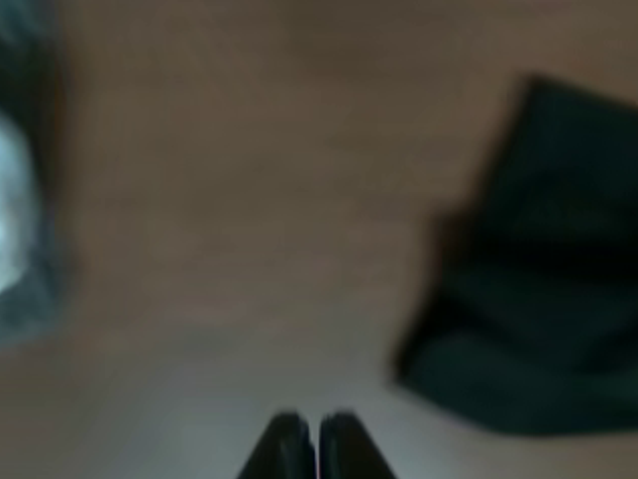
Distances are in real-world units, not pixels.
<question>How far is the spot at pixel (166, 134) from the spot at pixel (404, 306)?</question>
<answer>Close to 6.6 inches.</answer>
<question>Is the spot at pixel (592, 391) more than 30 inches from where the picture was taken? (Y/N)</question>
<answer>N</answer>
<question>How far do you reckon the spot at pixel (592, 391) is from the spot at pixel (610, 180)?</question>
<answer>About 4.8 inches apart.</answer>
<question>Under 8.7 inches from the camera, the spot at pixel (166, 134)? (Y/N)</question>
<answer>N</answer>
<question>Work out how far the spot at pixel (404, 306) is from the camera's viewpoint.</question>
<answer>Approximately 14.9 inches.</answer>
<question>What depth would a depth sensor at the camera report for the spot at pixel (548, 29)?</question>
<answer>Somewhere near 15.1 inches.</answer>
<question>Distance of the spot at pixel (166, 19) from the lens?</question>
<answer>I'd say 14.7 inches.</answer>
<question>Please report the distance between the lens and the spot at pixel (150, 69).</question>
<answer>Maybe 14.7 inches.</answer>
